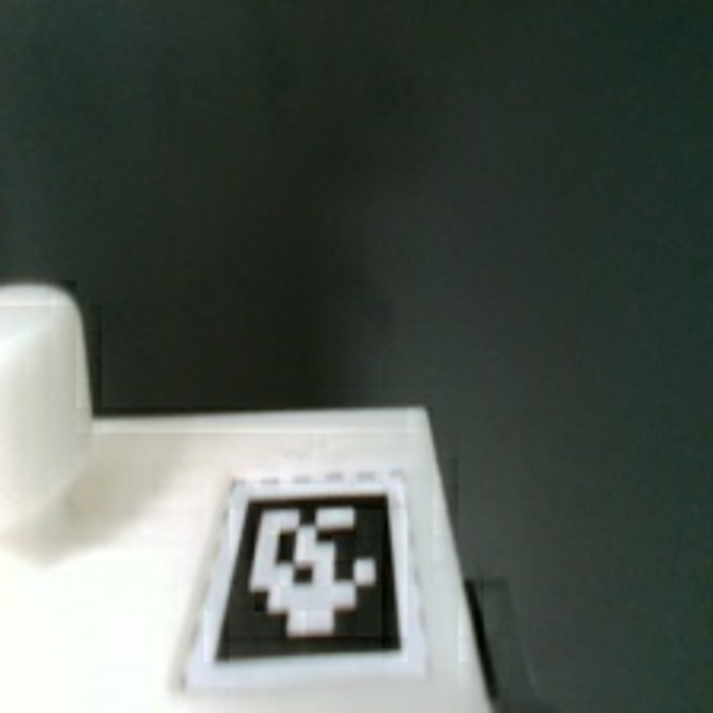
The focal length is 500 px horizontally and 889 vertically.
1. Could you estimate how far the spot at column 510, row 504 is from the camera? Give it in centimeters. A rough figure will do.
14
2. Could you estimate how far the spot at column 654, row 297 is from the camera? Give it in centimeters. A rough figure will do.
13
3. Could you estimate how far the spot at column 358, row 354 is from the camera? Give it in centimeters. A rough figure will do.
13
4. Could you estimate how far the spot at column 456, row 256 is from the camera? Give it in centimeters. A rough figure will do.
13
5. Could you estimate how far the spot at column 354, row 294 is from the camera? Give it in centimeters. A rough figure will do.
13
6. Could you estimate how far the spot at column 389, row 170 is from the camera? Give it in centimeters. A rough figure will do.
12
7. What's the camera's distance to the spot at column 603, row 580? Give it in centimeters. A rough figure will do.
15
